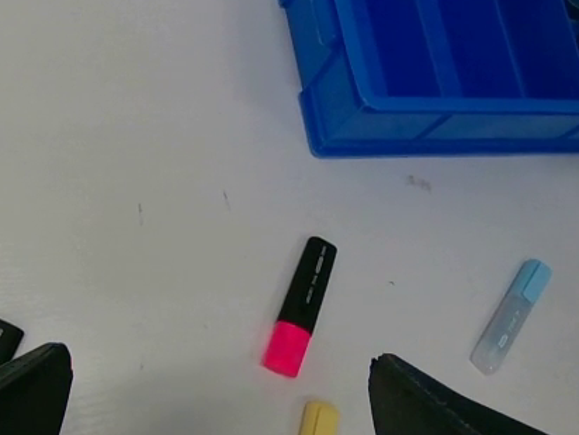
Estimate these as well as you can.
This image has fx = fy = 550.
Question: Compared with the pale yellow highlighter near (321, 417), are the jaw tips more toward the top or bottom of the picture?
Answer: Top.

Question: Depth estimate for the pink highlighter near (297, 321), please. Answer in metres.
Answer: 0.384 m.

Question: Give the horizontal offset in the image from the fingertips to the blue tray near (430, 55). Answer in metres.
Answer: Right 0.151 m.

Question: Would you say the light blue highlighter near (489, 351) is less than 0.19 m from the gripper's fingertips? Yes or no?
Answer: No.

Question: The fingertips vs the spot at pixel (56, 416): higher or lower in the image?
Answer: Higher.

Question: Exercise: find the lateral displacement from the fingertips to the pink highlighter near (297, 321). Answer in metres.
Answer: Right 0.045 m.

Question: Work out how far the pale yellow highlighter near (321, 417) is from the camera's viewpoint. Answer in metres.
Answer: 0.376 m.

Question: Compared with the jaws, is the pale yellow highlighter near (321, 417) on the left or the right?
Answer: Right.

